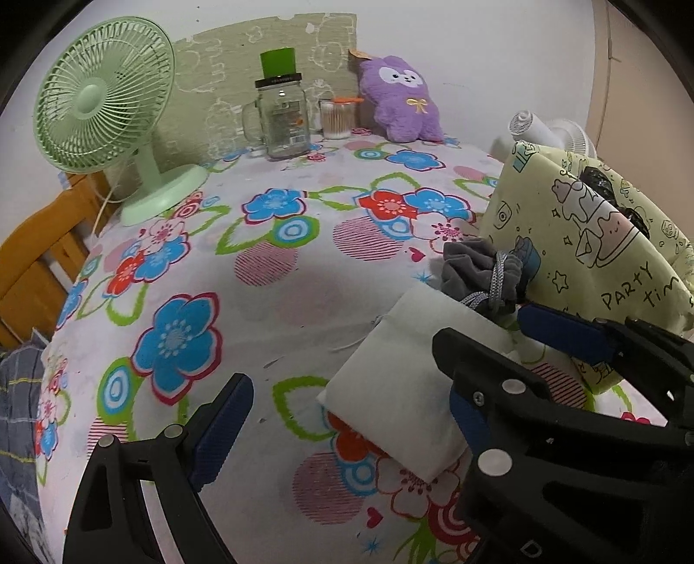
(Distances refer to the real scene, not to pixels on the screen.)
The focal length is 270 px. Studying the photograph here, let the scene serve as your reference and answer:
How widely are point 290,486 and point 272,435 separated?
0.094ft

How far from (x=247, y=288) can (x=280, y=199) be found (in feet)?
0.441

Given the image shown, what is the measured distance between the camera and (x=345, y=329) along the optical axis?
16.2 centimetres

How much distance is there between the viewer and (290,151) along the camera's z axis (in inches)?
14.11

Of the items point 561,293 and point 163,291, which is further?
point 163,291

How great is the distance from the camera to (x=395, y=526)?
90 mm

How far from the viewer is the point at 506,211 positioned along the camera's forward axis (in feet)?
0.512

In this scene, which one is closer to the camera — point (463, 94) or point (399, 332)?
point (399, 332)

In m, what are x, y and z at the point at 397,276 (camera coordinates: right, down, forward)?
(0.034, -0.019, 0.189)

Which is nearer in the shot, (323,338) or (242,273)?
(323,338)

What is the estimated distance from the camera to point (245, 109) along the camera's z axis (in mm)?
380

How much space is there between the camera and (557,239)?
0.396 ft

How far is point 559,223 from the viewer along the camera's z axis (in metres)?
0.115

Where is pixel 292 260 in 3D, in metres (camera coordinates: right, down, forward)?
(-0.045, -0.033, 0.206)

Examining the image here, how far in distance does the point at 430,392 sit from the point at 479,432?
0.157 ft

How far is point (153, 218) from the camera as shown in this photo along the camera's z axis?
0.959 feet

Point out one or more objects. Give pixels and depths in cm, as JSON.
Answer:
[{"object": "desk", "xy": [278, 304], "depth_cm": 17.7}]

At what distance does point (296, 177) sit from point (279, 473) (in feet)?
1.057
